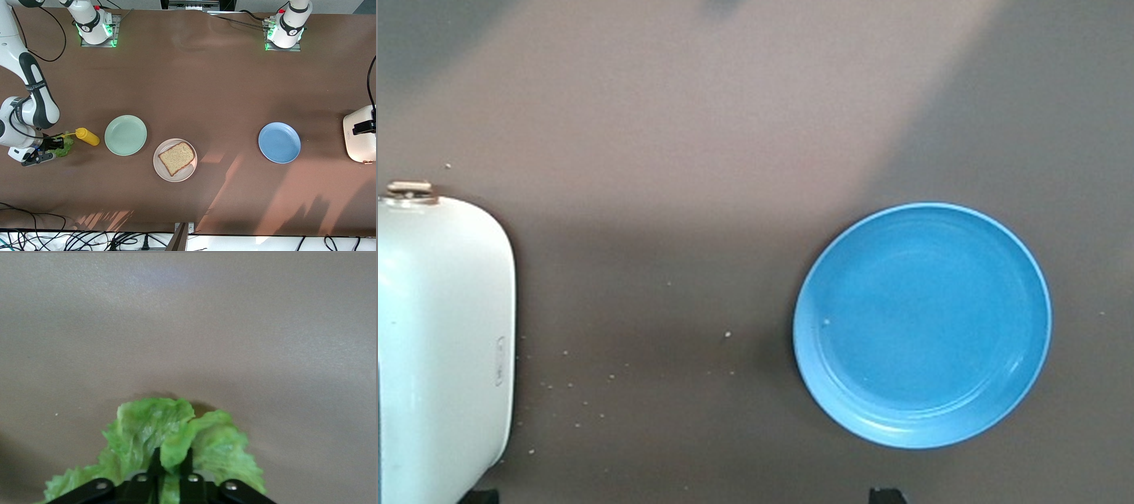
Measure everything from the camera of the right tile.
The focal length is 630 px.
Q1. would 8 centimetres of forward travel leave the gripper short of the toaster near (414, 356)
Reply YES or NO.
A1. YES

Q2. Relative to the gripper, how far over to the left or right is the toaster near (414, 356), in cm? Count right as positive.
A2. -16.8

